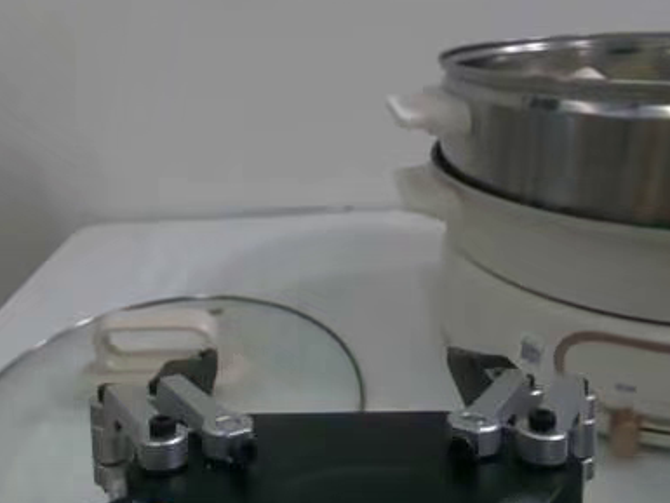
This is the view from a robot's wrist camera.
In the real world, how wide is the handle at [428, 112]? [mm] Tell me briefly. Close to 47 millimetres.
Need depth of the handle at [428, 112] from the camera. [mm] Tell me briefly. I'd say 364 millimetres.
